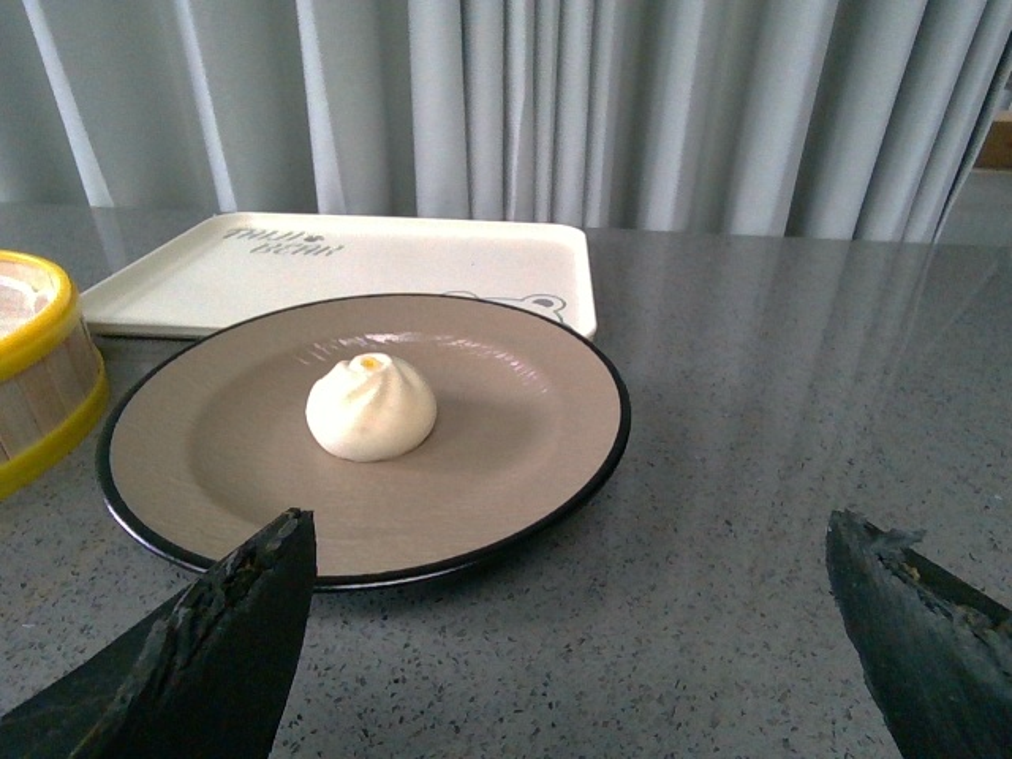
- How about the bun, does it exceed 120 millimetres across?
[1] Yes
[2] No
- 2
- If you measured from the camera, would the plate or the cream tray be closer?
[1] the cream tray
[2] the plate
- 2
